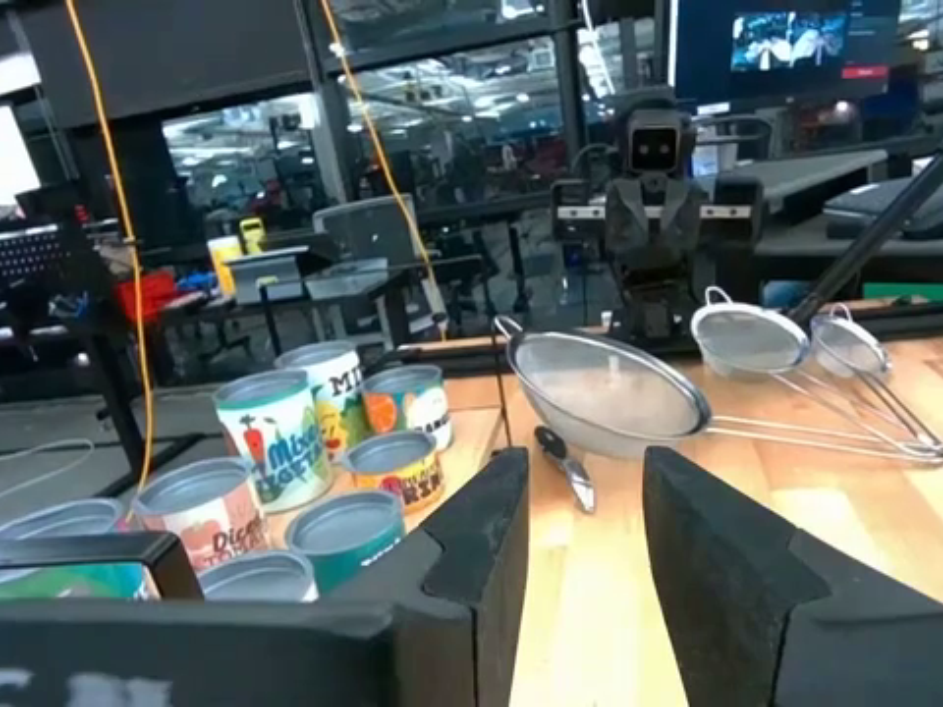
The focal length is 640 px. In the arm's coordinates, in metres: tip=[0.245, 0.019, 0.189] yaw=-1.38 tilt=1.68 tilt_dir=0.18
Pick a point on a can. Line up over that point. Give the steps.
Can: pixel (268, 415)
Spot straight below the gripper: below the picture
Gap right in the picture ≈ -0.191 m
Gap up in the picture ≈ 0.297 m
Picture right, in the arm's axes = (cos(yaw), sin(yaw)) = (cos(-1.38), sin(-1.38)) = (0.190, -0.982)
Picture up, in the arm's axes = (-sin(yaw), cos(yaw)) = (0.982, 0.190)
Move = gap right * picture right + gap up * picture up = -0.191 * (0.190, -0.982) + 0.297 * (0.982, 0.190) = (0.255, 0.244) m
Target = tip + move = (0.245, 0.019) + (0.255, 0.244) = (0.500, 0.263) m
Distance to move = sqrt(0.255^2 + 0.244^2) = 0.353 m
Lined up before moving (within 0.02 m)? 0.353 >= 0.02, so no
